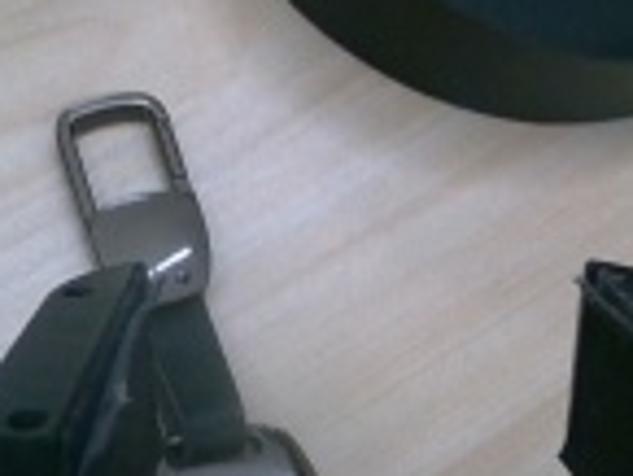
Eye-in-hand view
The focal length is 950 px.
How far off is point x=76, y=373 from whoever took this picture? Use centimetres.
Answer: 8.0 cm
How far off is point x=202, y=469 from whoever took this picture? Use centimetres.
Answer: 13.9 cm
How far off is point x=6, y=259 from whoever took this picture? Use centimetres.
Answer: 16.7 cm
How far off is point x=32, y=2 from whoever took this picture? Use centimetres.
Answer: 18.3 cm
How far off is point x=72, y=106 from whoever took this picture? Use centimetres.
Answer: 17.4 cm
How far off is point x=595, y=159 from whoever took this picture? Use centimetres.
Answer: 20.5 cm
depth from camera for point x=591, y=67
Use centimetres.
Answer: 18.0 cm
Distance, point x=6, y=259 to point x=202, y=469? Use centimetres.
Answer: 5.6 cm
